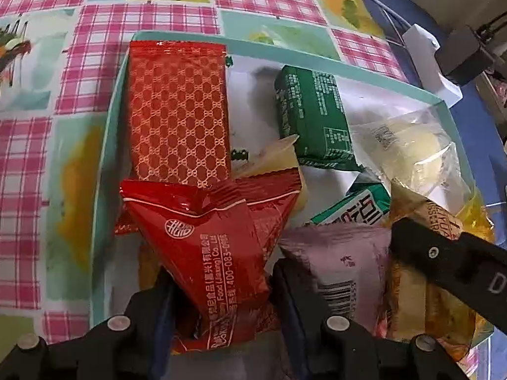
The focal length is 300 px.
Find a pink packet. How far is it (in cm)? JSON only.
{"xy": [343, 255], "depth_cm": 11.3}
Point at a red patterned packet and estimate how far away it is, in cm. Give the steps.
Pixel: (179, 112)
Edges: (125, 115), (228, 112)
Apparent size = sqrt((228 - 125)^2 + (115 - 112)^2) = 103 px
Real size: about 5.5 cm
Distance = focal length * real size / apparent size = 300 * 5.5 / 103 = 16.0 cm
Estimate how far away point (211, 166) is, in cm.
14.9
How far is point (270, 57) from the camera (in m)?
0.21
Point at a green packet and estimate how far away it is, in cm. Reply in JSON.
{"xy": [312, 116], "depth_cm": 18.5}
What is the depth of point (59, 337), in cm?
13.1
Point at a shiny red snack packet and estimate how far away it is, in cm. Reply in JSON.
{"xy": [220, 250], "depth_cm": 10.1}
